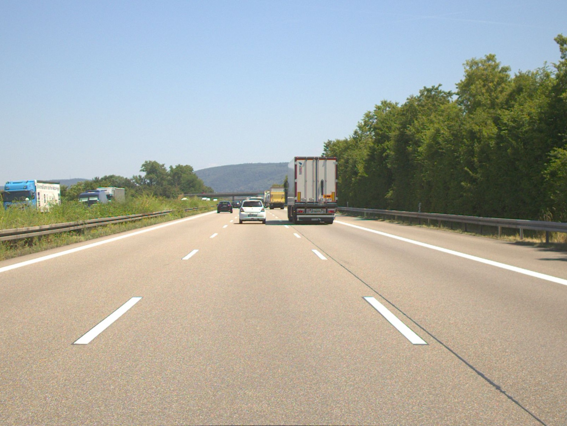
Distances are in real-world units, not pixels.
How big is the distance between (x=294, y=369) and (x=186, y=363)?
3.65 ft

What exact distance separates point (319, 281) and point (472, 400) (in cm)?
1311

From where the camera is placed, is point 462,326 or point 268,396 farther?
point 462,326

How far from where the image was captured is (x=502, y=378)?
1048 cm

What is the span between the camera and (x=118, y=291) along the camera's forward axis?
19.8 metres

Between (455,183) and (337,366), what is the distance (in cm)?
6495

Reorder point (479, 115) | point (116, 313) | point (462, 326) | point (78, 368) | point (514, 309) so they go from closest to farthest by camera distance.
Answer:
1. point (78, 368)
2. point (462, 326)
3. point (116, 313)
4. point (514, 309)
5. point (479, 115)

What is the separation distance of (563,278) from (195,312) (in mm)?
9791

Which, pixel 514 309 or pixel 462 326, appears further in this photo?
pixel 514 309

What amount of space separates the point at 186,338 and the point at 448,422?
17.6ft

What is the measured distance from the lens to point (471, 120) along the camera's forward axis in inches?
2821

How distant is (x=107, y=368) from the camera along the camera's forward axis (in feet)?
36.1

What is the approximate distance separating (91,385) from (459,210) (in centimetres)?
5921

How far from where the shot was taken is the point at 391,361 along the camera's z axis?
1149cm

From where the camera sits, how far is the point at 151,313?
52.8ft

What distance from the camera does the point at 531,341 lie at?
13103 mm

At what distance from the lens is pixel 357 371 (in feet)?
35.3

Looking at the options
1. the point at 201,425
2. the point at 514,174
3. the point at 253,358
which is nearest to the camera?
the point at 201,425

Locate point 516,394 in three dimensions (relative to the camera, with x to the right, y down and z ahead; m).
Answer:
(1.83, 1.42, 9.58)

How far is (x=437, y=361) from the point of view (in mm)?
11461

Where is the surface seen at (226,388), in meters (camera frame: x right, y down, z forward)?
(-0.45, 1.40, 9.76)

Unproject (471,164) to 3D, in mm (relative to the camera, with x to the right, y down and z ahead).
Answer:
(10878, -2797, 70426)
